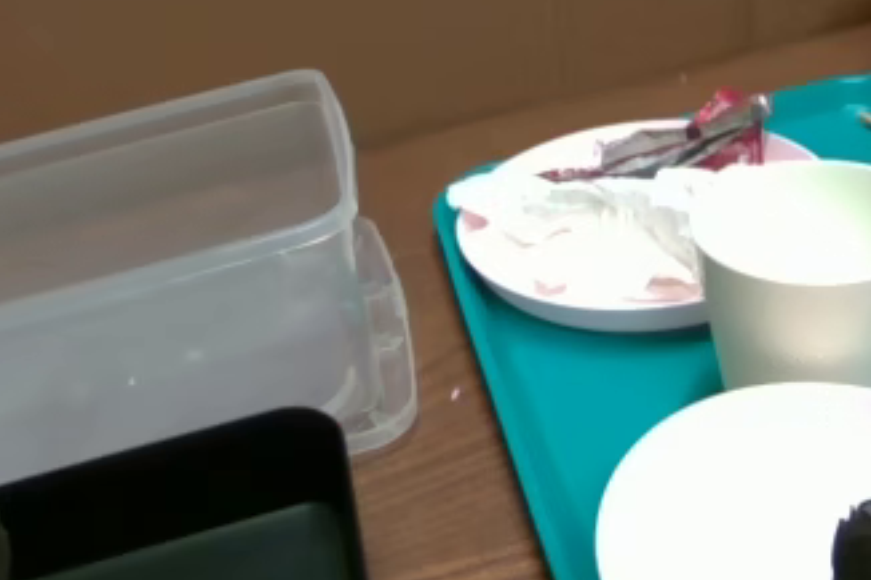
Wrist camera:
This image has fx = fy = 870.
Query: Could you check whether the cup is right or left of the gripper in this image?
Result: Right
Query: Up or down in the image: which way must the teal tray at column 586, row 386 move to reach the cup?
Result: Up
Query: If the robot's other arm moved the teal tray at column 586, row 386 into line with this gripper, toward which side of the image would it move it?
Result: Left
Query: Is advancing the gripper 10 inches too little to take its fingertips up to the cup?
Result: No
